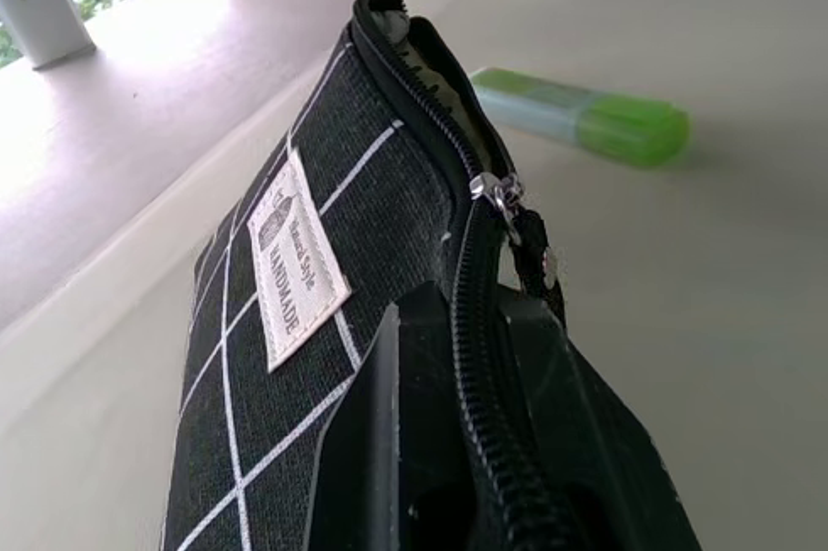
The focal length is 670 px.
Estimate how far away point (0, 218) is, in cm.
33.4
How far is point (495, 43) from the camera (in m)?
0.352
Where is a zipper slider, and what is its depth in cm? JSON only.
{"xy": [504, 193], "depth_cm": 10.5}
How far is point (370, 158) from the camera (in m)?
0.138
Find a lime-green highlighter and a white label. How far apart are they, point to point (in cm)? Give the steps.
Lime-green highlighter: pixel (636, 130), depth ≈ 24.3 cm
White label: pixel (301, 289), depth ≈ 14.5 cm
Offset in the image plane ≈ 12.1 cm
Depth offset = 24.3 − 14.5 = 9.8 cm
Distance = √(offset in the image plane² + depth offset²) = √(12.1² + 9.8²) = 15.6 cm
